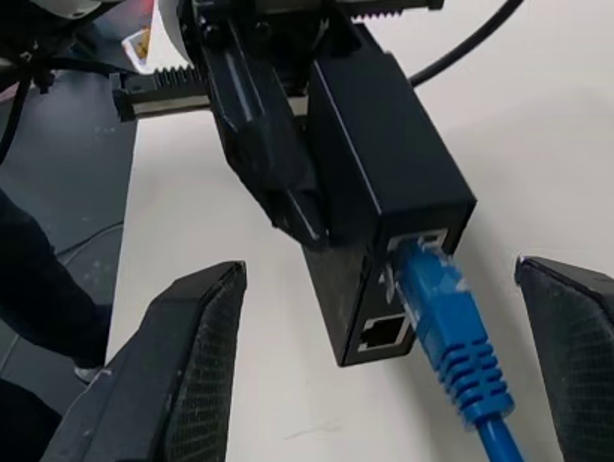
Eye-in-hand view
<question>Which sits further from the lens, pixel (489, 244) or pixel (312, 199)?</question>
<answer>pixel (489, 244)</answer>
<question>Depth reading at pixel (33, 62)? In centimetres, please.</question>
<answer>26.5</answer>
<question>Judging from the image, how far is pixel (439, 247) from pixel (159, 187)? In centimetres, please.</question>
<answer>26.6</answer>
<question>At what distance from the camera does pixel (439, 247) appear? In centimetres, please.</question>
<answer>12.2</answer>
<question>How far does the camera sit from pixel (335, 126)? In centimetres, please.</question>
<answer>12.7</answer>
<question>Pixel (363, 419) — depth? In centimetres, please.</question>
<answer>21.7</answer>
<question>Guess how far pixel (159, 187) is from the lens. In centimetres, please.</question>
<answer>35.9</answer>
<question>How much distance lies between pixel (489, 244) and pixel (312, 199), point to point? In centimetres, please.</question>
<answer>14.2</answer>
